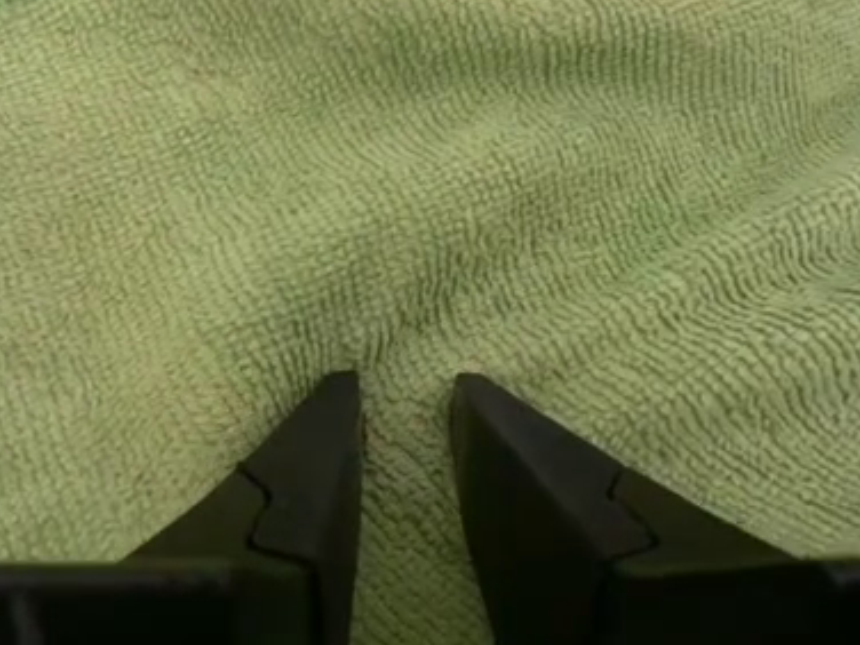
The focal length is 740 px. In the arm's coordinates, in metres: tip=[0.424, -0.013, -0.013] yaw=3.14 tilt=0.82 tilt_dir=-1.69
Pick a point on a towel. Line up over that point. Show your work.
Towel: pixel (401, 355)
Spot straight below the gripper: (408, 412)
Error right in the image ≈ -0.002 m
Error up in the image ≈ 0.007 m
Image right, in the arm's axes = (cos(yaw), sin(yaw)) = (cos(3.14), sin(3.14)) = (-1.000, 0.002)
Image up, in the arm's axes = (-sin(yaw), cos(yaw)) = (-0.002, -1.000)
Move = error right · image right + error up · image up = -0.002 · (-1.000, 0.002) + 0.007 · (-0.002, -1.000) = (0.002, -0.007) m
Target = tip + move = (0.424, -0.013) + (0.002, -0.007) = (0.426, -0.020) m
Distance to move = √(0.002² + (-0.007)²) = 0.007 m
Lined up to begin with (within 0.02 m)? 0.007 < 0.02, so yes
